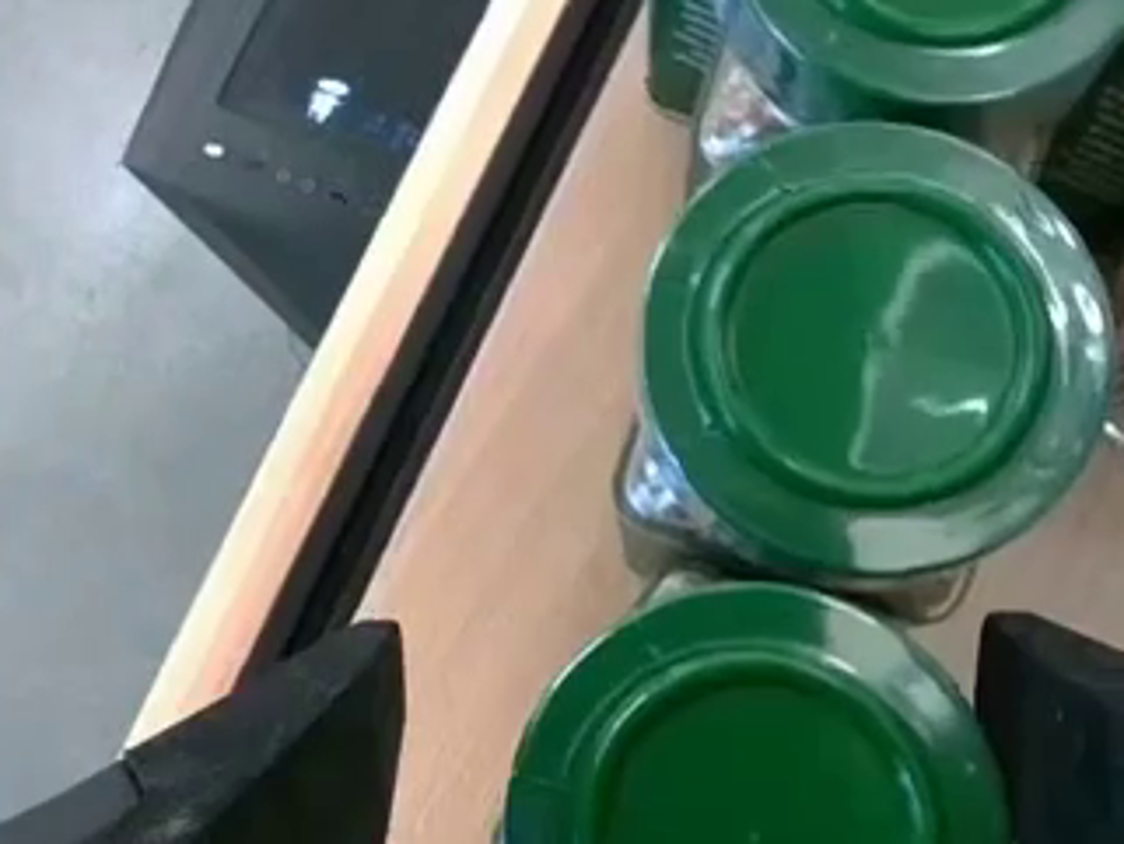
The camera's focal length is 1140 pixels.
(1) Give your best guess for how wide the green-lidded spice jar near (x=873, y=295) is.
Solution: Best guess: 1.6in.
